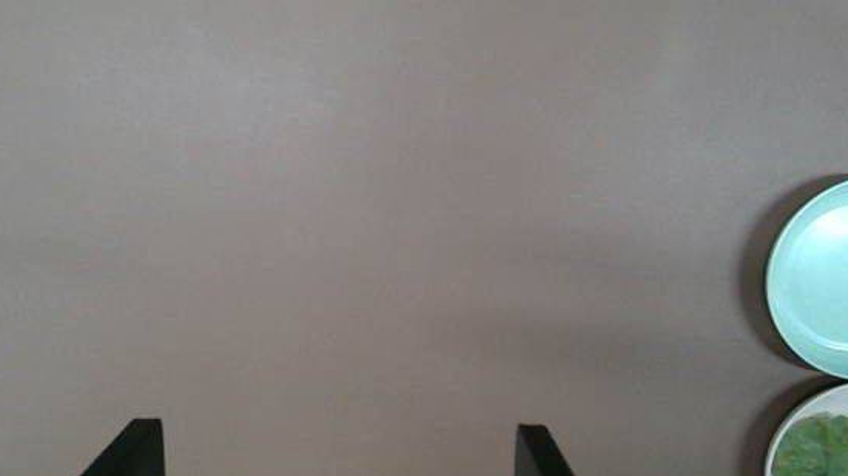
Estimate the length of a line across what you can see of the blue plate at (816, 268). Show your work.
True span ≈ 16.4 cm
Edges: (816, 197), (816, 367)
Apparent span = 367 - 197 = 170 px
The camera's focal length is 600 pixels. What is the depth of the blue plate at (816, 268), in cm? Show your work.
Depth = focal length * true span / apparent span = 600 * 16.4 / 170 = 57.9 cm
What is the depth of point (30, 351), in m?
0.630
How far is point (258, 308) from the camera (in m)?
0.613
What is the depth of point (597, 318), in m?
0.598
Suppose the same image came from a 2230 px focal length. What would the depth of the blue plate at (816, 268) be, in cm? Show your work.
Depth = focal length * true span / apparent span = 2230 * 16.4 / 170 = 215.1 cm
